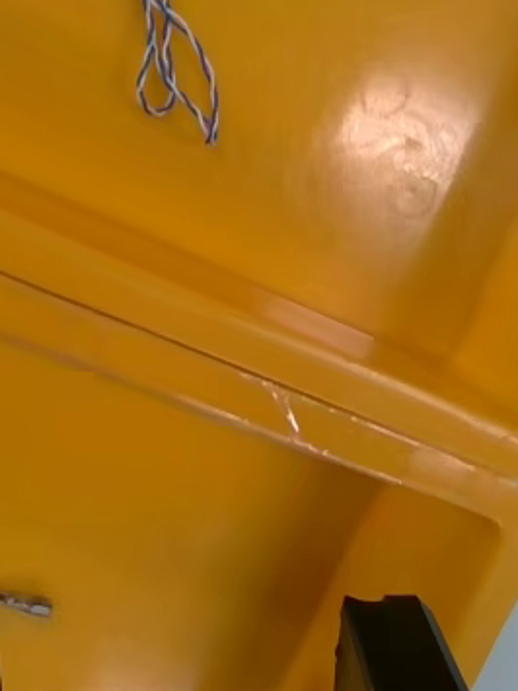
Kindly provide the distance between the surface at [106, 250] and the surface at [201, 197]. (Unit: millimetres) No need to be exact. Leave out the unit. 69
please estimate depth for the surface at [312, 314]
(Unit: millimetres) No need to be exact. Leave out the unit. 292
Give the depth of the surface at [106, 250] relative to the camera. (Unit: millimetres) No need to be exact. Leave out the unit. 209
